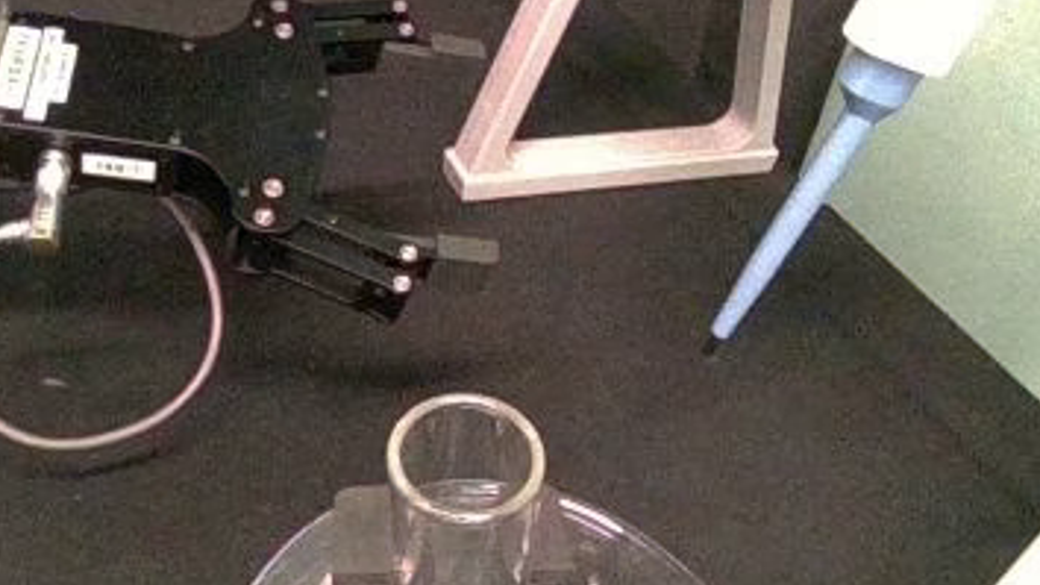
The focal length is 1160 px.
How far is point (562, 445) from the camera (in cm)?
40.4
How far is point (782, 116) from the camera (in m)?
0.796
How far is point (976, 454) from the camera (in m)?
0.424
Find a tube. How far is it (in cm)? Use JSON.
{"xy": [462, 451], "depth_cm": 14.5}
